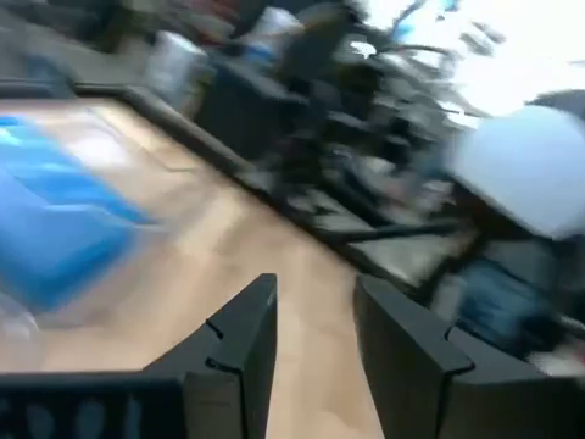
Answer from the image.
Need to know the nearer one: pixel column 122, row 401 or pixel column 522, row 178.

pixel column 122, row 401

Need to know the nearer one: pixel column 287, row 381 or pixel column 488, row 181.

pixel column 287, row 381

Need to know the nearer one: pixel column 308, row 390 or pixel column 215, row 223.

pixel column 308, row 390

Find the depth of pixel column 277, row 251. Measure in millimetres. Number only.

631

What's the spatial distance between pixel column 522, row 178 and pixel column 488, row 181? Measure in millimetres. Number only.

45

Taking depth into account, what's the distance between pixel column 215, row 223 and pixel column 122, row 401? Measure in millimetres. Number only.

551

